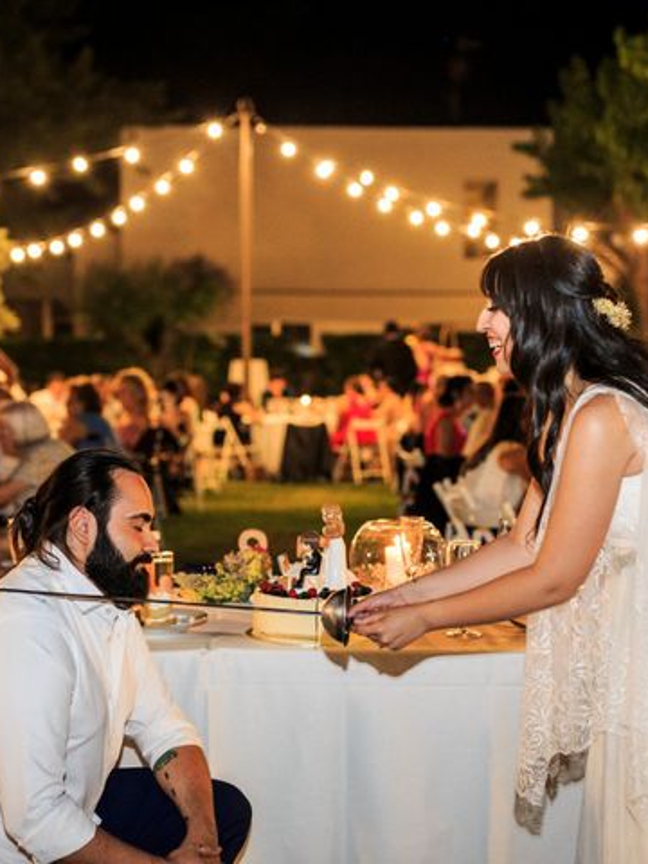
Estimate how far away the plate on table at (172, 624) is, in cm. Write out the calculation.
Edges: (146, 633), (206, 613)
True span ≈ 15.6 cm
Apparent span = √((206 - 146)² + (633 - 613)²) = 63 px
Focal length ≈ 1610 px
Distance = focal length · true span / apparent span = 1610 · 15.6 / 63 = 398.7 cm
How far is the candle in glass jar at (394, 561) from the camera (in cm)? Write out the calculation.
Edges: (390, 544), (397, 585)
True span ≈ 10.7 cm
Apparent span = √((397 - 390)² + (585 - 544)²) = 42 px
Distance = focal length · true span / apparent span = 1610 · 10.7 / 42 = 410.2 cm
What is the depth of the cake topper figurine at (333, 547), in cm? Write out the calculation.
Edges: (335, 504), (334, 590)
True span ≈ 20.3 cm
Apparent span = √((335 - 334)² + (590 - 504)²) = 86 px
Distance = focal length · true span / apparent span = 1610 · 20.3 / 86 = 380.0 cm
